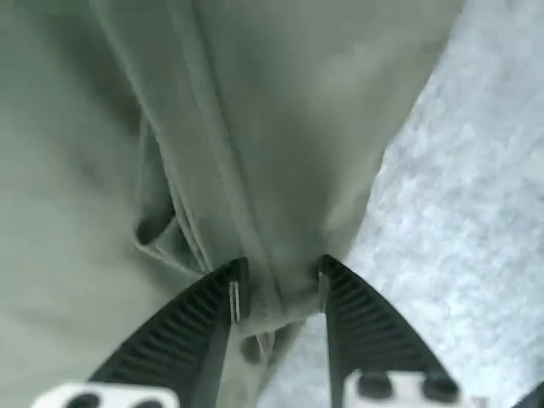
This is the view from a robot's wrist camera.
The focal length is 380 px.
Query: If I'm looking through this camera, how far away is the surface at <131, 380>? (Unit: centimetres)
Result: 8 centimeters
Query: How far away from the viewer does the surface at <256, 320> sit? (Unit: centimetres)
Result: 15 centimeters
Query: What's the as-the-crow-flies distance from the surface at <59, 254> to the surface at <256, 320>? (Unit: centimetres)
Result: 8 centimeters
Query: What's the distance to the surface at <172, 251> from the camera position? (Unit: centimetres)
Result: 14 centimeters
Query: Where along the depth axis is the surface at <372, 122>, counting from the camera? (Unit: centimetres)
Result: 12 centimeters
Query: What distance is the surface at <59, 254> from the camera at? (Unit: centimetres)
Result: 14 centimeters
